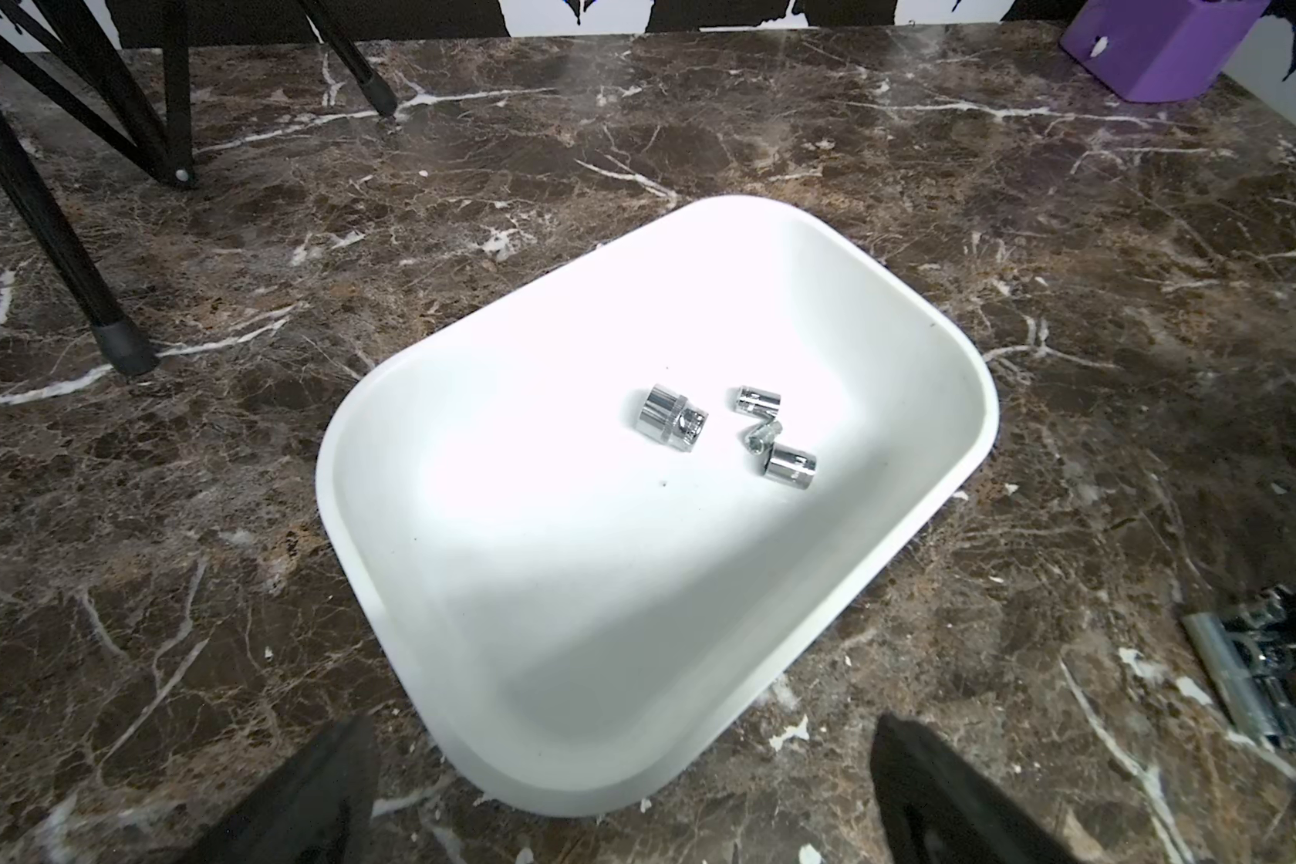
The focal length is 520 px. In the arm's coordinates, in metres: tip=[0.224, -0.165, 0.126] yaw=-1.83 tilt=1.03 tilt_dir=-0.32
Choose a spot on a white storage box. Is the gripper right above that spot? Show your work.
White storage box: pixel (545, 576)
Where the gripper would land: (603, 767)
Offset right in the image: about -0.026 m
Offset up in the image: about 0.067 m
Image right, in the arm's axes = (cos(yaw), sin(yaw)) = (cos(-1.83), sin(-1.83)) = (-0.256, -0.967)
Image up, in the arm's axes = (-sin(yaw), cos(yaw)) = (0.967, -0.256)
Move = offset right * image right + offset up * image up = -0.026 * (-0.256, -0.967) + 0.067 * (0.967, -0.256) = (0.071, 0.008) m
Goal = tip + move = (0.224, -0.165) + (0.071, 0.008) = (0.295, -0.157) m
Distance to move = sqrt(0.071^2 + 0.008^2) = 0.071 m
Lined up (within 0.02 m)? 0.071 >= 0.02, so no
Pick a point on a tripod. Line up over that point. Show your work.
Tripod: pixel (104, 320)
Where the gripper would land: (603, 767)
Offset right in the image: about -0.236 m
Offset up in the image: about 0.169 m
Image right, in the arm's axes = (cos(yaw), sin(yaw)) = (cos(-1.83), sin(-1.83)) = (-0.256, -0.967)
Image up, in the arm's axes = (-sin(yaw), cos(yaw)) = (0.967, -0.256)
Move = offset right * image right + offset up * image up = -0.236 * (-0.256, -0.967) + 0.169 * (0.967, -0.256) = (0.224, 0.185) m
Goal = tip + move = (0.224, -0.165) + (0.224, 0.185) = (0.448, 0.020) m
Distance to move = sqrt(0.224^2 + 0.185^2) = 0.291 m
Already lined up (within 0.02 m)? 0.291 >= 0.02, so no
